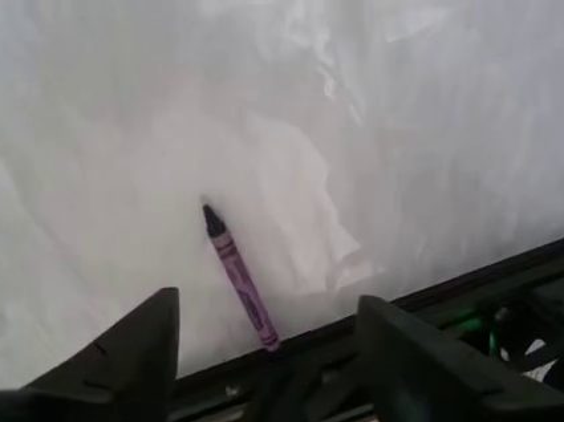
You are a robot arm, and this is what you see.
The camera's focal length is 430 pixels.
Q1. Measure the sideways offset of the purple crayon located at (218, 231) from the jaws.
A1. Left: 1.4 centimetres.

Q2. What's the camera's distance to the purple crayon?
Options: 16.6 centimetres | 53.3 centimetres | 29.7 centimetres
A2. 16.6 centimetres

